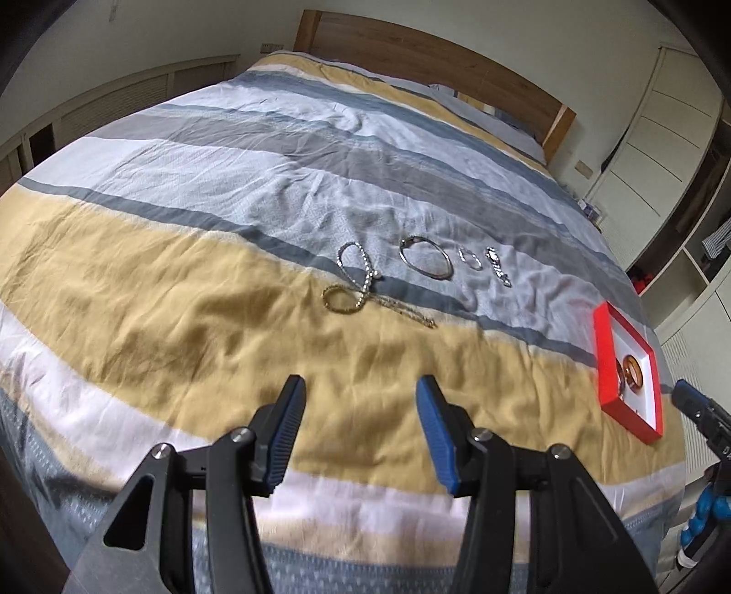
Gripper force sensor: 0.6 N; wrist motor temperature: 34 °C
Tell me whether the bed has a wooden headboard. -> Yes, it does.
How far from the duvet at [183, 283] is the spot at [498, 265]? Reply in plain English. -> The spot at [498, 265] and the duvet at [183, 283] sit about 389 millimeters from each other.
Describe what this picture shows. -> A gripper faces a bed with a striped cover, on which several pieces of jewellery and a red-rimmed box are laid out.
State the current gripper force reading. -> 0.6 N
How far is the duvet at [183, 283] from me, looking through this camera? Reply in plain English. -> Looking through the camera, the duvet at [183, 283] is about 200 millimeters away.
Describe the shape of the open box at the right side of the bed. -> The open box is rectangular.
